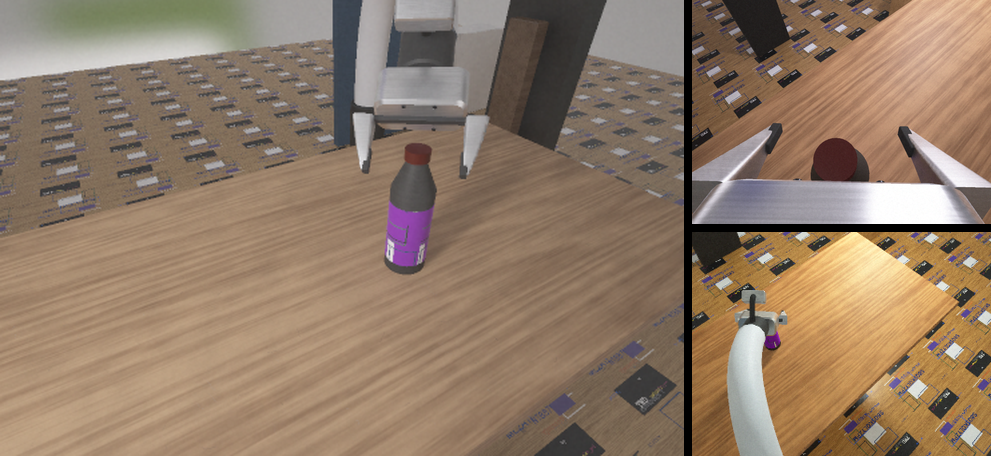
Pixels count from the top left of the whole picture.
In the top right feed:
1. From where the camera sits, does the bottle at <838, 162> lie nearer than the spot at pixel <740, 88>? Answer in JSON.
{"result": true}
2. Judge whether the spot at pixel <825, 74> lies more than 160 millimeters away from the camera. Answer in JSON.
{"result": true}
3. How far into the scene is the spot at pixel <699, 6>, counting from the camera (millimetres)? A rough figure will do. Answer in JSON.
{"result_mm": 1967}
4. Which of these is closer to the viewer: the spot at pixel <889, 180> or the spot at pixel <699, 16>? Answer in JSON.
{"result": "spot at pixel <889, 180>"}
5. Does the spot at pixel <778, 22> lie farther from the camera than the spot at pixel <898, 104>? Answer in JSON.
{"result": true}
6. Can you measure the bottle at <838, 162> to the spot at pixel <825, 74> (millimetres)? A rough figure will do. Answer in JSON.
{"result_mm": 286}
